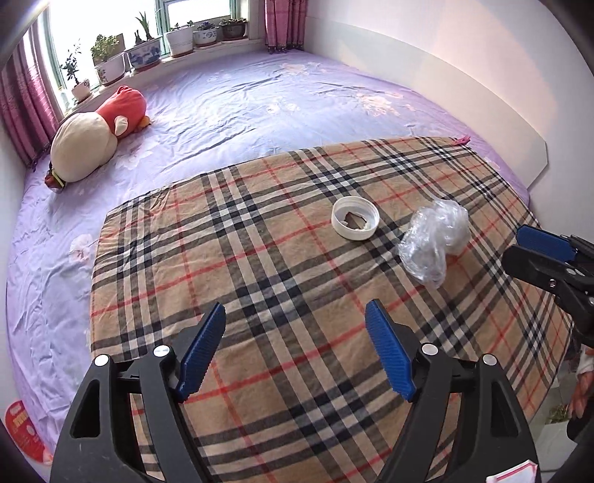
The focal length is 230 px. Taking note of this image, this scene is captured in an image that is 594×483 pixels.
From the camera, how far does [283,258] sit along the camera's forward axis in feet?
0.547

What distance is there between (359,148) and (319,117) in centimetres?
60.7

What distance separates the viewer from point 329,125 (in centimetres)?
71.5

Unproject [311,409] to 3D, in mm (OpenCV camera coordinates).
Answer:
(9, 96, 108)

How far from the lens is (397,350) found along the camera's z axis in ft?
0.242

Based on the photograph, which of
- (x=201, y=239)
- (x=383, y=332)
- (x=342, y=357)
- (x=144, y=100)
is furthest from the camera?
(x=144, y=100)

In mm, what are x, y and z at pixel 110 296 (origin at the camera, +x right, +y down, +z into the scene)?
(-156, 44, 141)

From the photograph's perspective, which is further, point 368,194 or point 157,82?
point 157,82

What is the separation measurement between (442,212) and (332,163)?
0.441ft

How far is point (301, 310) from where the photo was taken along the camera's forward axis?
0.144 metres

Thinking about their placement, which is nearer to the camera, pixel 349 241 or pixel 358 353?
pixel 358 353

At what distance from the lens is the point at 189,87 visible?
3.002ft

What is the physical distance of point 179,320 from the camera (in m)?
0.136

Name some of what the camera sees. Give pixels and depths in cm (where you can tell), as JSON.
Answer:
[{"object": "purple sheet", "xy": [260, 100], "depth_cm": 81.6}, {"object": "crumpled clear plastic bag", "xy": [433, 242]}, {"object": "white headboard", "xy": [464, 89]}, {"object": "plaid blanket", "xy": [260, 260], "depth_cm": 16.6}, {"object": "white round lid", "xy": [355, 219], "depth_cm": 19.0}]

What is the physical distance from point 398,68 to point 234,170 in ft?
4.312

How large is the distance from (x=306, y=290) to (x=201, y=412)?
108mm

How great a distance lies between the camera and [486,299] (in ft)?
0.470

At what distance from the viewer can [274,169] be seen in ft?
0.749
